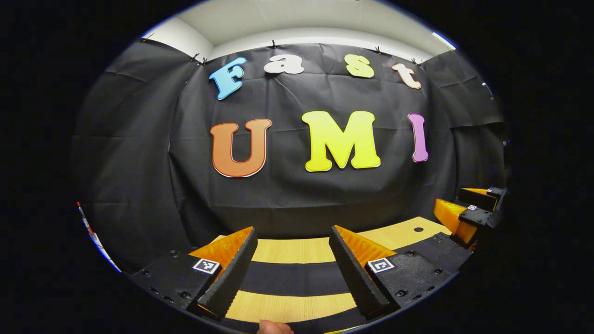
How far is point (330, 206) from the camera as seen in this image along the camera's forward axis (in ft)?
1.949

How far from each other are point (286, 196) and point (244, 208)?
0.636ft

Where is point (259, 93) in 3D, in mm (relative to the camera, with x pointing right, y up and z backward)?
(-188, 443, -650)

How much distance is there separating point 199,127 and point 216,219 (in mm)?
538

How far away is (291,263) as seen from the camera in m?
0.416

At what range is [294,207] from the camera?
0.593 metres

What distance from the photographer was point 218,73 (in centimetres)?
66.8

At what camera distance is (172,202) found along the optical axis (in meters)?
0.570

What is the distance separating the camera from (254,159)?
24.20 inches

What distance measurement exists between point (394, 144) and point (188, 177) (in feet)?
3.393

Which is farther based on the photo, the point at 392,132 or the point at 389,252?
the point at 392,132

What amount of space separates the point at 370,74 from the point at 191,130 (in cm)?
106.4

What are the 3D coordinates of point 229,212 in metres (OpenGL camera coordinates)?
(-0.300, -0.222, -0.597)

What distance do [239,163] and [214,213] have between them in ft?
0.994

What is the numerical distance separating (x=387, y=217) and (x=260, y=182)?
0.635 m

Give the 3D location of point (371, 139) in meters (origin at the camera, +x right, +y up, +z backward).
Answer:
(0.340, 0.155, -0.606)

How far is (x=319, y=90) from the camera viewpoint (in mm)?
638

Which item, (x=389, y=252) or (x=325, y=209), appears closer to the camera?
(x=389, y=252)

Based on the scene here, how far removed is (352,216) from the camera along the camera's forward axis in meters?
0.596

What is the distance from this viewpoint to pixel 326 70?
64.6 centimetres
